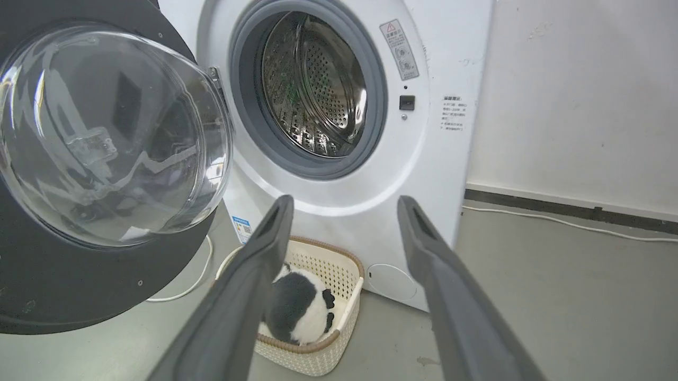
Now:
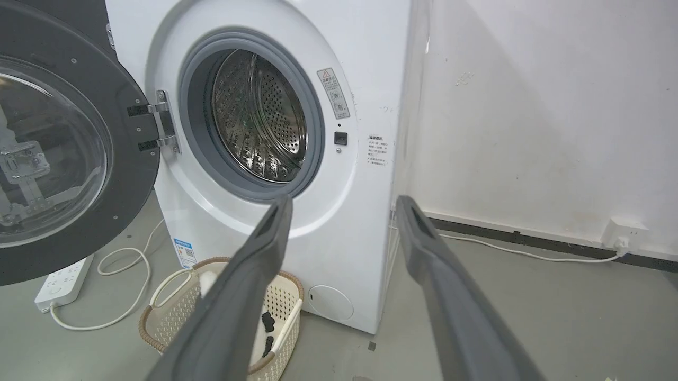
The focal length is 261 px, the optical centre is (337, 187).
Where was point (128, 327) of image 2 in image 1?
[198, 299]
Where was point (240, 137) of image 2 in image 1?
[288, 114]
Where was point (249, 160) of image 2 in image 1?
[298, 137]
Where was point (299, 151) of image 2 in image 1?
[347, 126]
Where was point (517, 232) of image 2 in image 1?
[598, 207]
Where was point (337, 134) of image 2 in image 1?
[402, 98]
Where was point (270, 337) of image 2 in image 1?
[330, 314]
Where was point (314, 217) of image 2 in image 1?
[374, 193]
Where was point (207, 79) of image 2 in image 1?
[257, 52]
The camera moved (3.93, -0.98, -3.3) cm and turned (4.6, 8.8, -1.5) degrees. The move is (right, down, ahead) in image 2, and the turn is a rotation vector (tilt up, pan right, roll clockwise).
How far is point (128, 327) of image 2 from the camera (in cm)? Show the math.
Match in image 1: (198, 299)
Lens distortion: too large to triangulate
Depth ≈ 64.1 cm
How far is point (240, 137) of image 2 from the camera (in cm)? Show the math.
Match in image 1: (288, 114)
Lens distortion: small
Without the rotation = (288, 114) rotated by (-4.6, -8.8, 1.5) degrees = (248, 132)
Disparity in x = 248 - 240 = 8 px, too small to triangulate
Depth ≈ 74.7 cm
